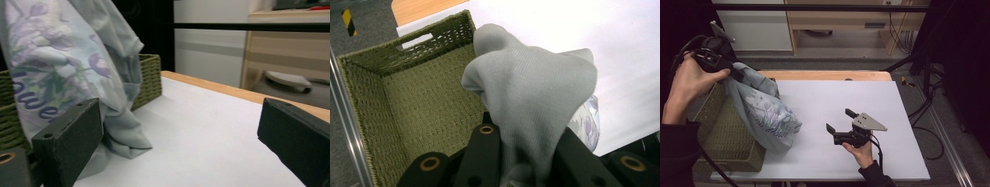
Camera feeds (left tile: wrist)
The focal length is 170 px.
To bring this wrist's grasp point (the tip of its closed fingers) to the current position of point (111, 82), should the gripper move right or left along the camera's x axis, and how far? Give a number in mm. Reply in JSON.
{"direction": "left", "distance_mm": 83}

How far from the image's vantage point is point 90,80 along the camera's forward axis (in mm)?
218

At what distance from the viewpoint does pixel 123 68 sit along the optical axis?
37.0 centimetres

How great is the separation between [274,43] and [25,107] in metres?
1.524

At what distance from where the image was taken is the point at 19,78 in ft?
0.680

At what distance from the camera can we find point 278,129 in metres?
0.081

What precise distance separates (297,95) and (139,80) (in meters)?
1.647

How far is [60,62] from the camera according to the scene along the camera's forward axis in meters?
0.206

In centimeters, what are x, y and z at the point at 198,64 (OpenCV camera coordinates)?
(34.2, -29.0, 173.7)

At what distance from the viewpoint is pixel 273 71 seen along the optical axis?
1.365m

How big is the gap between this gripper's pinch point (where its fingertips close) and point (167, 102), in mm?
351

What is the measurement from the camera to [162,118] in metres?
0.399

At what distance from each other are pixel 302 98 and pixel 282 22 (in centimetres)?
69.1

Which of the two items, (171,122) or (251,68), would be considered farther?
(251,68)

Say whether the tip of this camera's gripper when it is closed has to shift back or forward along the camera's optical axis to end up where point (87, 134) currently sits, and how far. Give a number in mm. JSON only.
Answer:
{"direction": "back", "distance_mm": 33}

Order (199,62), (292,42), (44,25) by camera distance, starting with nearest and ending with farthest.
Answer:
(44,25), (292,42), (199,62)

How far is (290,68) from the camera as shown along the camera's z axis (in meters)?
1.283

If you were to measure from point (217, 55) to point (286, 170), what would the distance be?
56.48 inches

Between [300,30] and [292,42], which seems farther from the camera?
[292,42]

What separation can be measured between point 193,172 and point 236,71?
143.1 cm

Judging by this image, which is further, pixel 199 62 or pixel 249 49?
pixel 199 62

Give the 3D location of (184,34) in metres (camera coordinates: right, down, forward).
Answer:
(0.205, -0.597, 1.722)

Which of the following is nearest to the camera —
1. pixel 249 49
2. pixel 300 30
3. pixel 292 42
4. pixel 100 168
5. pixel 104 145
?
pixel 100 168

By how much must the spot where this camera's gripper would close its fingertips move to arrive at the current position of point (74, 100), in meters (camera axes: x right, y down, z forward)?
(-0.126, 0.002, 0.109)

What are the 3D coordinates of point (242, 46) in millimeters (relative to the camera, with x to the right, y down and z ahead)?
(651, -393, 1411)

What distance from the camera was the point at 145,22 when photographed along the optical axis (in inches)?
62.45

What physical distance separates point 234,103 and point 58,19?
400 mm
